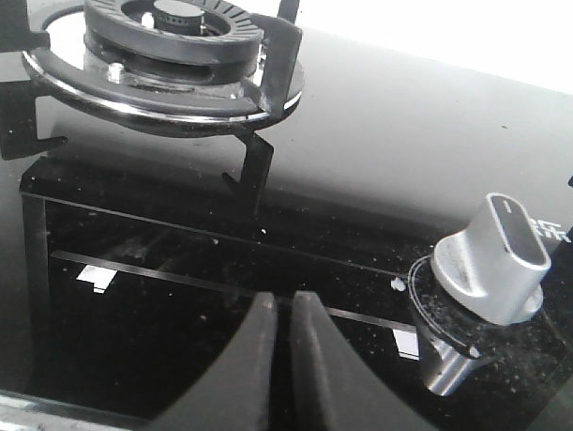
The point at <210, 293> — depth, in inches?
6.5 in
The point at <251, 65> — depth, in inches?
11.8 in
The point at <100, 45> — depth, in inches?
10.8 in
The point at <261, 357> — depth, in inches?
3.2 in
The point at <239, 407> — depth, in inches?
2.5 in
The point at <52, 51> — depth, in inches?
10.4 in
